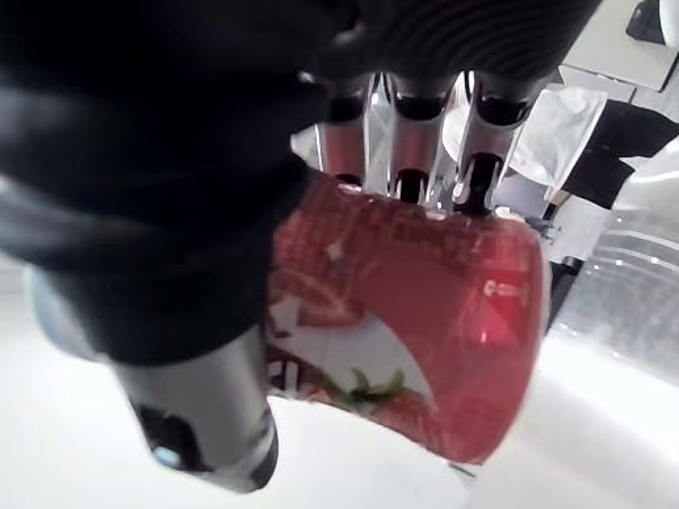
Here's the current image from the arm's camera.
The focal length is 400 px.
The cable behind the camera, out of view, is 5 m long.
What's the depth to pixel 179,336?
About 2.6 in.
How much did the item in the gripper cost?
Can't tell from the photo.
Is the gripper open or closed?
It's closed around an object it is holding.
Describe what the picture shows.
A black and silver robotic hand holds a red container with a strawberry picture on it above a white surface, with a clear plastic object and some clutter in the background.
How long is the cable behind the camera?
The cable is 5 m long.
